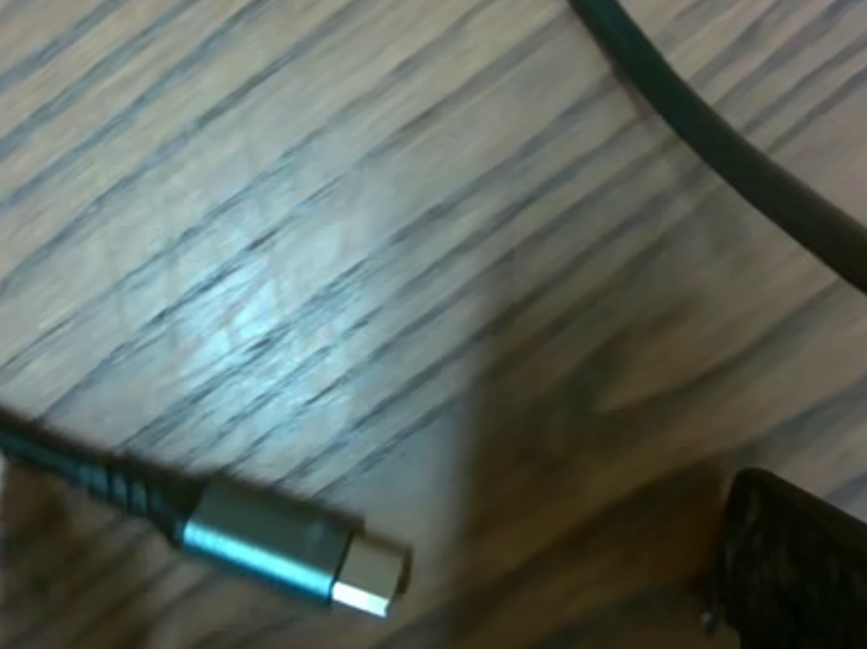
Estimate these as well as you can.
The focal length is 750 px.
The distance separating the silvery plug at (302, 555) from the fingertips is 1.1 centimeters.
